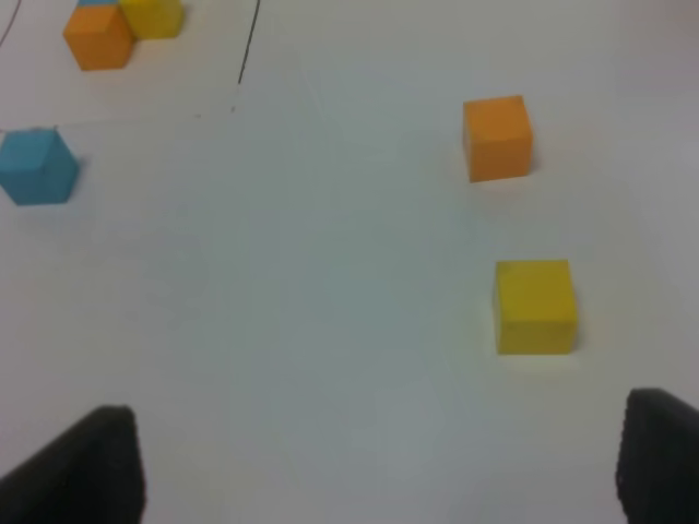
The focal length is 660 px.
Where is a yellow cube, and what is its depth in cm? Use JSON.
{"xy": [535, 307], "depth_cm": 34.2}
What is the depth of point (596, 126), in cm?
47.1
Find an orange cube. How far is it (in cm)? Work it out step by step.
Pixel: (498, 138)
Opposite edges: (493, 99), (503, 178)
Apparent span = sqrt((503 - 493)^2 + (178 - 99)^2) = 80 px
Actual span ≈ 5.2 cm
Depth = focal length * actual span / apparent span = 660 * 5.2 / 80 = 42.9 cm
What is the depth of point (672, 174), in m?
0.437
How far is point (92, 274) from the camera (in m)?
0.417
